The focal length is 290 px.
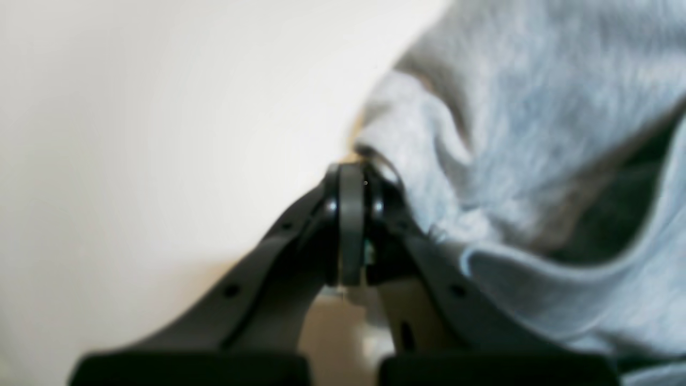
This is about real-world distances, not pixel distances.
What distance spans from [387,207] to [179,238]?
0.110m

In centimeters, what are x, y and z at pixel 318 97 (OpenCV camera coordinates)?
(-1.3, -4.2, 12.5)

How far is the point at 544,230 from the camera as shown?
4.62 inches

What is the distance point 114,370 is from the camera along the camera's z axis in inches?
1.49

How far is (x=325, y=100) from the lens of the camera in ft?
0.411

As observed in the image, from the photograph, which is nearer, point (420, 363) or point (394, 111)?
point (420, 363)

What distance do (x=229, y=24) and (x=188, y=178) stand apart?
0.236ft

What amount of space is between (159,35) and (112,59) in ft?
0.090

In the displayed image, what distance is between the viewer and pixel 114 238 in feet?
0.489

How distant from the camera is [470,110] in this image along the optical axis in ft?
0.371

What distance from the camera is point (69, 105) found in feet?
0.466

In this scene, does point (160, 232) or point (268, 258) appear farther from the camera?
point (160, 232)

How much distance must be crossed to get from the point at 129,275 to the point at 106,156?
0.062 metres

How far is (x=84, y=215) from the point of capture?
0.149 m

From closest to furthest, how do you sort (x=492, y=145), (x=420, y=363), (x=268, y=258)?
(x=420, y=363), (x=268, y=258), (x=492, y=145)

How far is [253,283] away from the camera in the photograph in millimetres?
64

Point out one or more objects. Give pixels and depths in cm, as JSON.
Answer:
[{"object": "cloth", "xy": [508, 133], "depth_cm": 11.5}]

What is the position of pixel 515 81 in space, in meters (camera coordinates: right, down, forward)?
(0.063, -0.043, 0.109)
